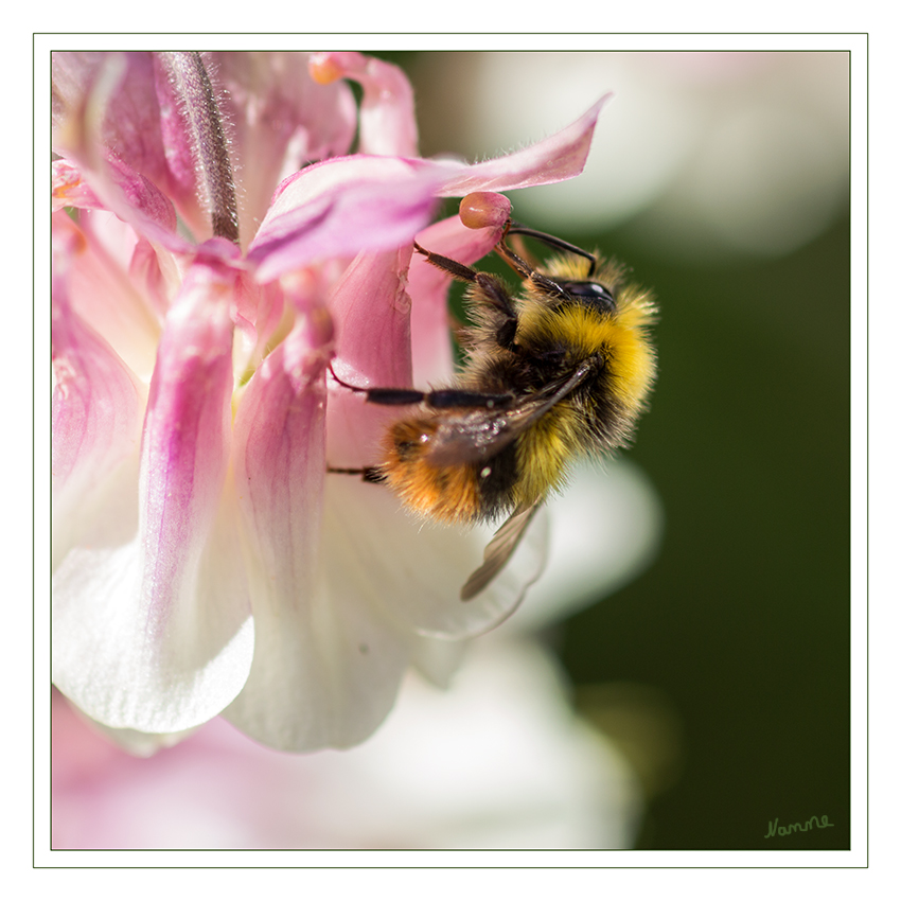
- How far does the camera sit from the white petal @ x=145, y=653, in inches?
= 2.3
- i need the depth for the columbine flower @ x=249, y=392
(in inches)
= 2.3
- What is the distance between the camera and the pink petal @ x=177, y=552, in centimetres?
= 5.8
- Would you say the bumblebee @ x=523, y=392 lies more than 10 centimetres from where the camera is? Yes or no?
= No
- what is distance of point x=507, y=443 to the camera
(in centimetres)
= 6.4
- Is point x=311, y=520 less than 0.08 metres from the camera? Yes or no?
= Yes
